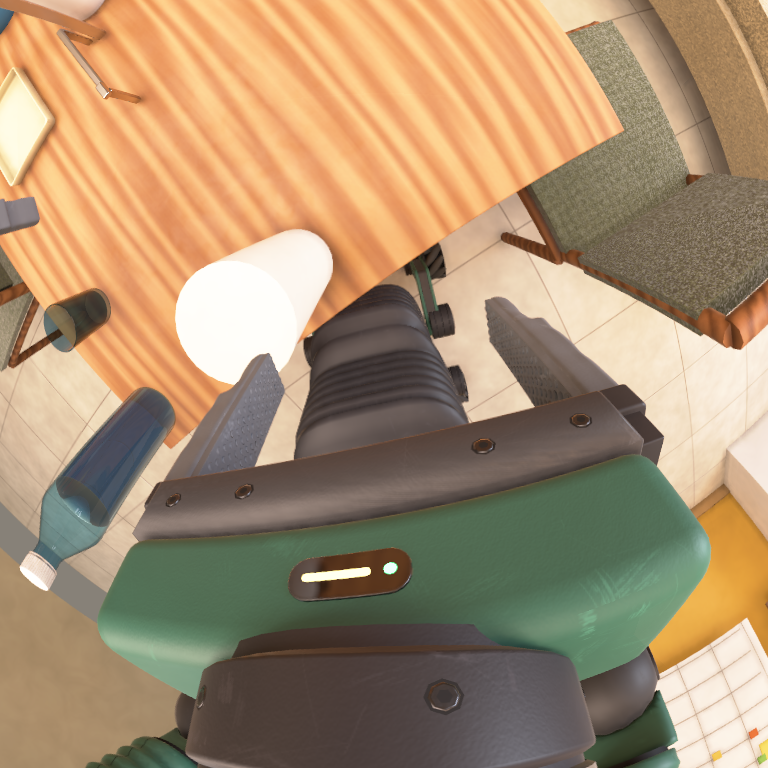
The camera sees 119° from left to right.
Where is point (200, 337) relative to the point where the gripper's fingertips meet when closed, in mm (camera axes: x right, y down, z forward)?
(-126, -14, 51)

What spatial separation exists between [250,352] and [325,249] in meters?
0.20

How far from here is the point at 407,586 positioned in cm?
4.6

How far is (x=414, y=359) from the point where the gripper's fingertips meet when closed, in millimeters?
447

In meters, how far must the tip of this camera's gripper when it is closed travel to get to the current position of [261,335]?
0.10

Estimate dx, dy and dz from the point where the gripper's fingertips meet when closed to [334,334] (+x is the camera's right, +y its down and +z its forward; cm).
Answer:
(-9.2, -7.5, 51.0)

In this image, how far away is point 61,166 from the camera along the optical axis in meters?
0.32

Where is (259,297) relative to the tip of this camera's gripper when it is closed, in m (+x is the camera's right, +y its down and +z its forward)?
(-0.078, -0.037, 0.039)

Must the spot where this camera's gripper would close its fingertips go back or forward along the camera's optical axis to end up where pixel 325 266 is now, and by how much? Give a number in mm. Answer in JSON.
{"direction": "forward", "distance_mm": 185}

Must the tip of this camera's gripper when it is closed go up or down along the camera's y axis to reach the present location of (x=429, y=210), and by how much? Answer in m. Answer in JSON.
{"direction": "up", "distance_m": 0.184}

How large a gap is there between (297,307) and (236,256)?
0.184ft

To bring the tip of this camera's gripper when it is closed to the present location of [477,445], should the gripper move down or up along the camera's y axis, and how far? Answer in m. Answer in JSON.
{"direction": "down", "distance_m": 0.031}

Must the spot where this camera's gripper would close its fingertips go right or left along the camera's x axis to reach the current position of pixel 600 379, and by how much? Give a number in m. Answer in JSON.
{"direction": "right", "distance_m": 0.063}

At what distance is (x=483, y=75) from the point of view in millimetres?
314

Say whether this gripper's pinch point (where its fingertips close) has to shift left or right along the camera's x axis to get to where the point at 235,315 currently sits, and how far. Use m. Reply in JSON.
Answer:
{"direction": "left", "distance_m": 0.096}

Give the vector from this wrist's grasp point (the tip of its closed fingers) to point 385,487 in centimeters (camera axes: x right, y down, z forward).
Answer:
(0.2, 3.8, -11.9)

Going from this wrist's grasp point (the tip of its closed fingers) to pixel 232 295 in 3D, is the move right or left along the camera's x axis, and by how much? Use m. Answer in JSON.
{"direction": "left", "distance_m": 0.096}

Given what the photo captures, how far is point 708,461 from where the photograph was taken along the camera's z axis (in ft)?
5.48

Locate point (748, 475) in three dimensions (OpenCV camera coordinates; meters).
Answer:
(2.219, 0.557, 1.421)
